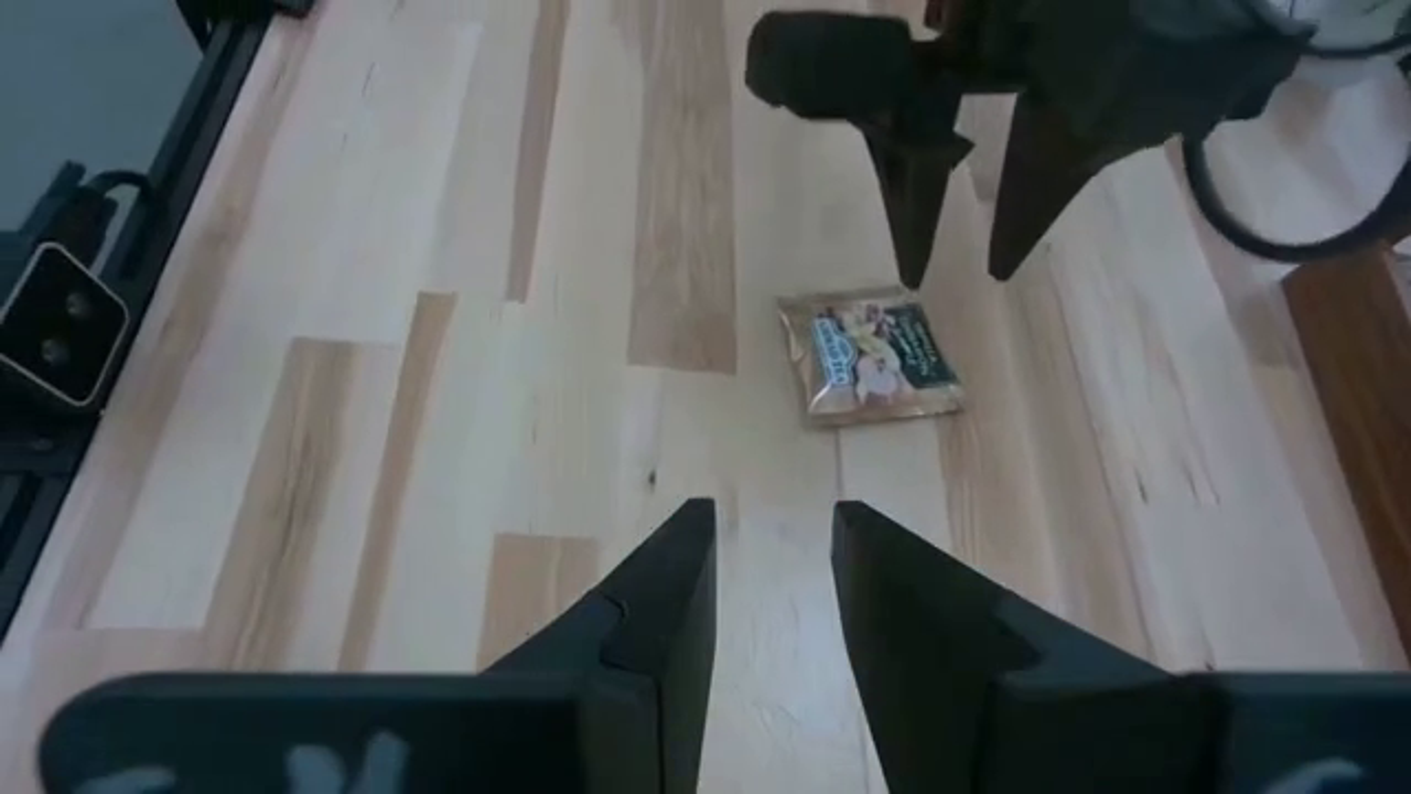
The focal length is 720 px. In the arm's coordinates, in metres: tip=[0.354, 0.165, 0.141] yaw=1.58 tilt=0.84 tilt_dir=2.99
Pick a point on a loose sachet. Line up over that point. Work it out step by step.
Loose sachet: pixel (876, 360)
Where the gripper would land: (661, 656)
Error right in the picture ≈ 0.091 m
Error up in the picture ≈ 0.125 m
Picture right, in the arm's axes = (cos(yaw), sin(yaw)) = (cos(1.58), sin(1.58)) = (-0.009, 1.000)
Picture up, in the arm's axes = (-sin(yaw), cos(yaw)) = (-1.000, -0.009)
Move = error right × picture right + error up × picture up = 0.091 × (-0.009, 1.000) + 0.125 × (-1.000, -0.009) = (-0.126, 0.090) m
Goal = tip + move = (0.354, 0.165) + (-0.126, 0.090) = (0.228, 0.255) m
Distance to move = √((-0.126)² + 0.090²) = 0.155 m
Already lined up (within 0.02 m)? 0.155 ≥ 0.02, so no
